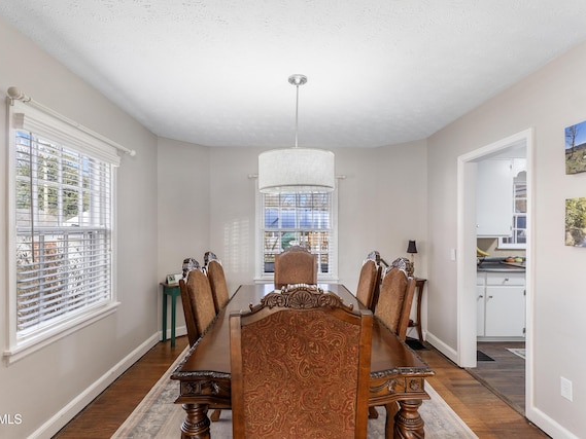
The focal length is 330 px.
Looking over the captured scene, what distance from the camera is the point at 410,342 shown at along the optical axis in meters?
4.07

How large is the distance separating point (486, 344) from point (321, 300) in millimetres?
3684

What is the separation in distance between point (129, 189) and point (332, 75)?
2351mm

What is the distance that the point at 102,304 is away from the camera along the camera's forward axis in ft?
9.61

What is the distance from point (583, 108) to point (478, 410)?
223 cm

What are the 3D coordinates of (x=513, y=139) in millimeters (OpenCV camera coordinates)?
(1749, -637, 2610)

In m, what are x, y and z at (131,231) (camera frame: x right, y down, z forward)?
(-1.69, 0.13, 3.50)

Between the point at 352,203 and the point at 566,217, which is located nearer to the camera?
the point at 566,217

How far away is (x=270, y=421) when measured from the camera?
1.25m

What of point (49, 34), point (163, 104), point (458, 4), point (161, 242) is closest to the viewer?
point (458, 4)

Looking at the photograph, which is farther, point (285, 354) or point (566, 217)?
point (566, 217)

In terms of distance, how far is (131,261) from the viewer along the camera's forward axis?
3495 millimetres

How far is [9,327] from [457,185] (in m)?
3.82

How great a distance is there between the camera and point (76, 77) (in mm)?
2531

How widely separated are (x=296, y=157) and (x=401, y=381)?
61.6 inches

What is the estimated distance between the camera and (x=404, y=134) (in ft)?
13.4

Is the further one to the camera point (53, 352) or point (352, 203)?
point (352, 203)

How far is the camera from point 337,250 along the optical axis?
4.73 metres

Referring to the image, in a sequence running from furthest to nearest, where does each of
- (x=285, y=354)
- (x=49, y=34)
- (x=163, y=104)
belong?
(x=163, y=104)
(x=49, y=34)
(x=285, y=354)

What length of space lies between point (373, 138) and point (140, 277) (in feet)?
10.6

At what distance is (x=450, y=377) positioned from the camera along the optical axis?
121 inches

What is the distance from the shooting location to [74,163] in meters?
2.58

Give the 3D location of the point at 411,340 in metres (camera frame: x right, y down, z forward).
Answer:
(1.49, 1.52, 4.15)
